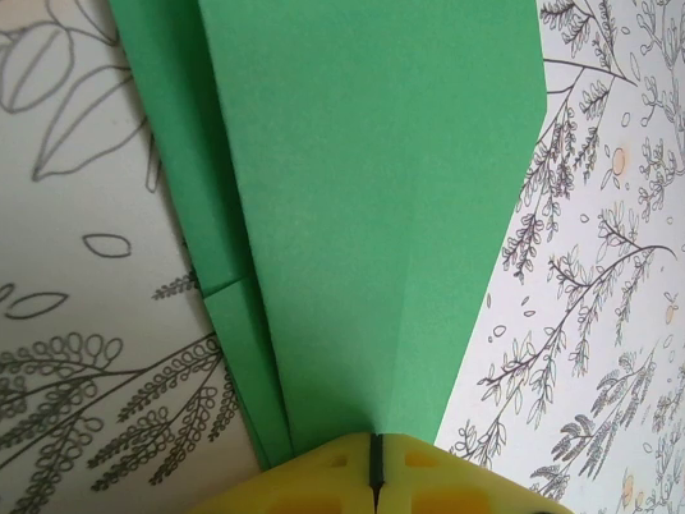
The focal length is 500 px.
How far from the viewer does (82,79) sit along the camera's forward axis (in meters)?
0.060

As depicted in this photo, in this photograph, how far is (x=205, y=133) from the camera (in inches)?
2.66

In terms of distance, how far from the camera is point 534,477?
0.462 ft

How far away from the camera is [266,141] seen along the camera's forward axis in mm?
71

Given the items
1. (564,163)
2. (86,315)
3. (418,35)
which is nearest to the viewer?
(86,315)

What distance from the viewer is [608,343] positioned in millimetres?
166

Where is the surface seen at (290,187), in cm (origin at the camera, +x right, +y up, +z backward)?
(-0.8, 1.0, -7.5)

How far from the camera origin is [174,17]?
0.210 feet

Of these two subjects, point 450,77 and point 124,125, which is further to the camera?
point 450,77

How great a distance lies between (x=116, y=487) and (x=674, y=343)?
233mm

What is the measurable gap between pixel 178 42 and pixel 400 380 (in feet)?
0.223

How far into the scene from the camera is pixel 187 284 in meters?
0.070

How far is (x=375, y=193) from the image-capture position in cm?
8.5

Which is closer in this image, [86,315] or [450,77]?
[86,315]

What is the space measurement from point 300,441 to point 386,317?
0.086 ft

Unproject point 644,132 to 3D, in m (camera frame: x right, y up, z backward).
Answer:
(0.105, 0.043, -0.168)

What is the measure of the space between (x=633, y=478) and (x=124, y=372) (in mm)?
214
